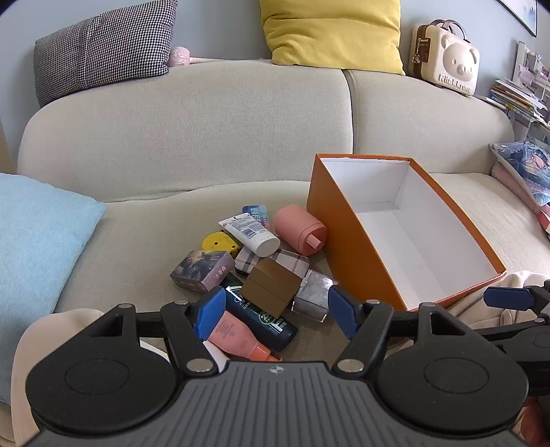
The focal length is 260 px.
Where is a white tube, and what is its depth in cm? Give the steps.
Position in the image: (250, 234)
Opposite edges: (242, 243), (259, 222)
Size in pixels = √((259 − 242)² + (243 − 222)²) = 27 px
Physical size ≈ 4.3 cm
Depth = focal length × physical size ÷ size in pixels = 260 × 4.3 ÷ 27 = 41.4 cm
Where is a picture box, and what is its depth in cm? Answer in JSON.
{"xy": [203, 270], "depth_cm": 31.4}
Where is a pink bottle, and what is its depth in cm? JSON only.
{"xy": [237, 335], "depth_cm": 28.5}
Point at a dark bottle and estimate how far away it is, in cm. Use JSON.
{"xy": [264, 319], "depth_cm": 30.2}
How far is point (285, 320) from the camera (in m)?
0.307
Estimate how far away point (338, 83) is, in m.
0.567
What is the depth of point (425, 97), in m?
0.622
